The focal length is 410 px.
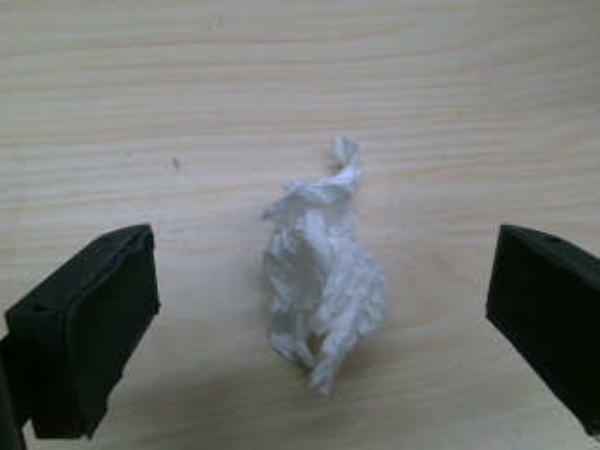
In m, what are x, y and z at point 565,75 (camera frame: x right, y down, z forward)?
(0.128, -0.072, 0.199)

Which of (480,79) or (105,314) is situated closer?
(105,314)

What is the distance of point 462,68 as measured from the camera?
0.194 metres

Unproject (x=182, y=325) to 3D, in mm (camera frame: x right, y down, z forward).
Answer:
(-38, 32, 129)

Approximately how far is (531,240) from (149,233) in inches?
3.03

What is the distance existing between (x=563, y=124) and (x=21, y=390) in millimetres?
215

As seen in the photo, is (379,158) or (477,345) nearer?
(477,345)

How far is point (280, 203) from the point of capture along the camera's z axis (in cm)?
13.4

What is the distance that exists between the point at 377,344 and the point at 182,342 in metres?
0.063

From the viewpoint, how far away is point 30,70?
170mm

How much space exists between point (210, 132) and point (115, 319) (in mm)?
107

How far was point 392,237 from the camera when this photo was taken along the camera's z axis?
15.0 cm

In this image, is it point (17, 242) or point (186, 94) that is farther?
point (186, 94)

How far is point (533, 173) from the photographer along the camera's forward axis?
0.556 ft

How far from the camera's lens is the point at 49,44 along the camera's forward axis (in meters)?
0.178

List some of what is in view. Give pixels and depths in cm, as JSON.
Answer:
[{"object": "crumpled tissue", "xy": [321, 282], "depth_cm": 11.0}]

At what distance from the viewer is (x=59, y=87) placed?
0.167 metres

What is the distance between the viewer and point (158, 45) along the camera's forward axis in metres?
0.183
